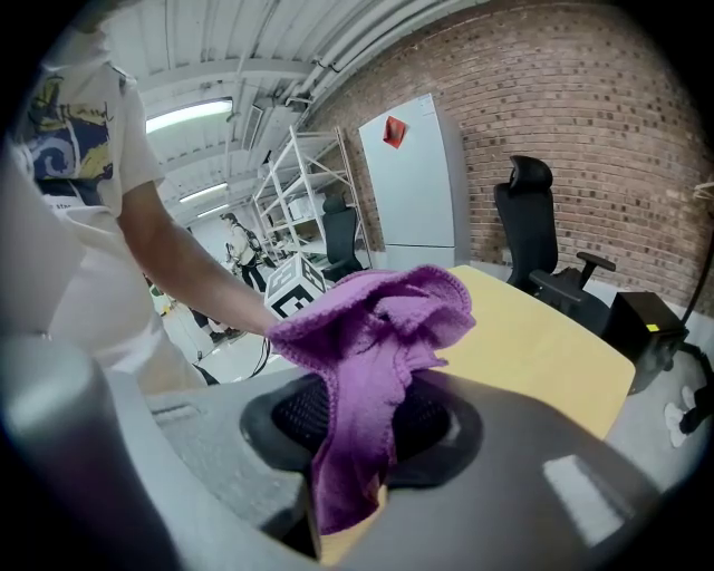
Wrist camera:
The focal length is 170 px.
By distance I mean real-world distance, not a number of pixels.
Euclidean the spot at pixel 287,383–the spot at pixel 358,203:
217.1 centimeters
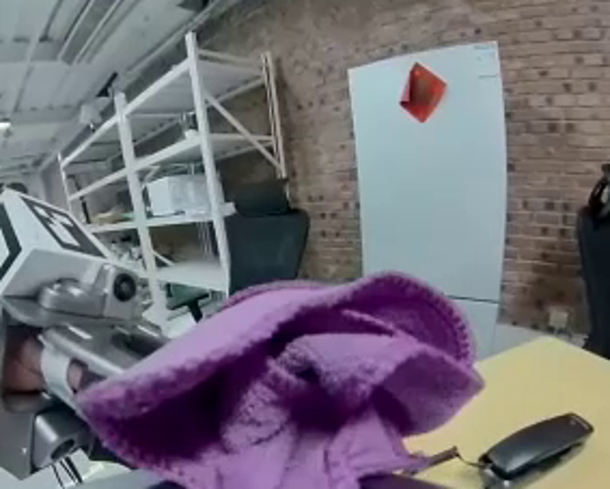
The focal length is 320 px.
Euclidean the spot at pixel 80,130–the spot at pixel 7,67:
183.4 centimeters
